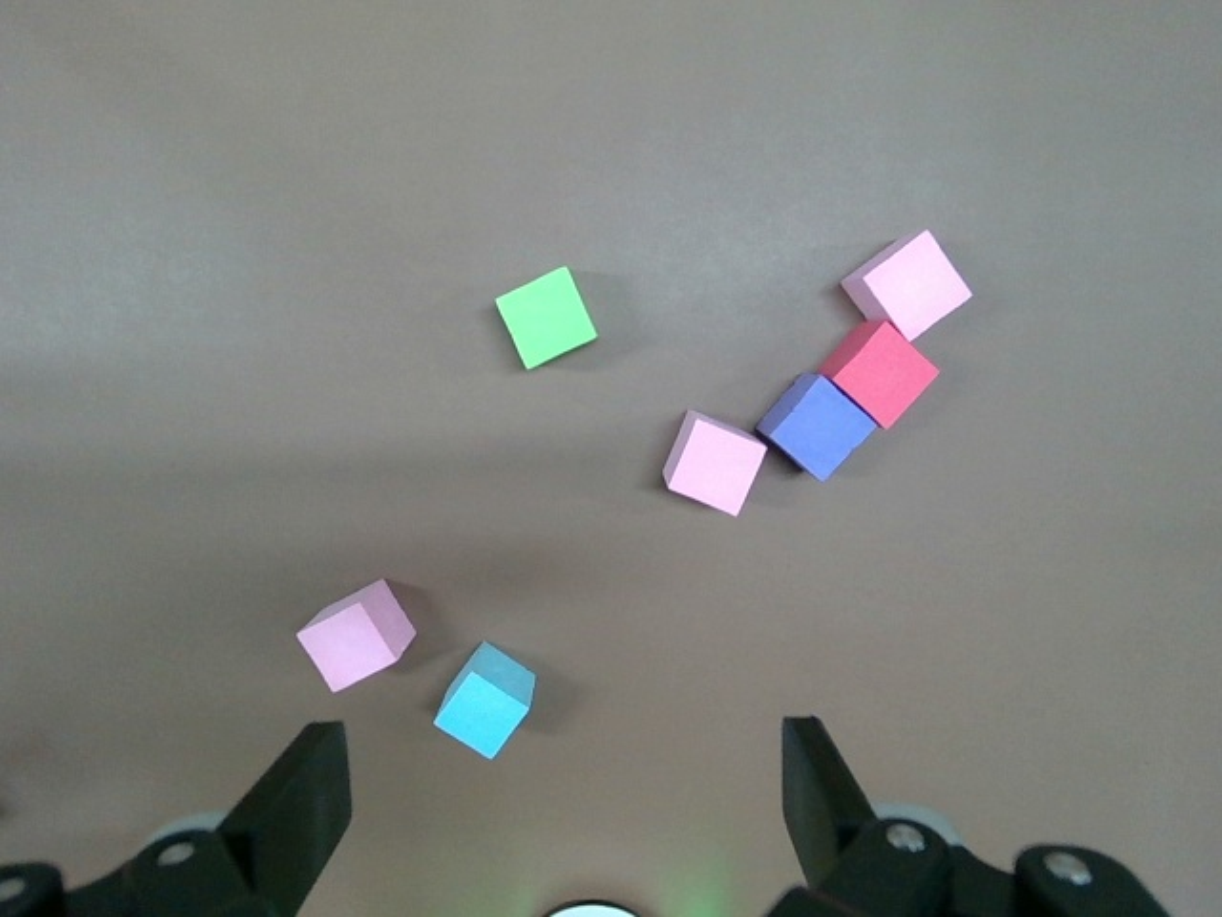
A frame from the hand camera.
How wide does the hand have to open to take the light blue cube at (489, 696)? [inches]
2.6in
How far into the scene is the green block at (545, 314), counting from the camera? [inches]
22.3in
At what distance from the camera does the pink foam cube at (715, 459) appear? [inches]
22.6in
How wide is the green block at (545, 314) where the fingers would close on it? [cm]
6.0cm
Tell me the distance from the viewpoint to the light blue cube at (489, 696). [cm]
60.9cm
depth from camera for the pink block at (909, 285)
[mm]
556mm
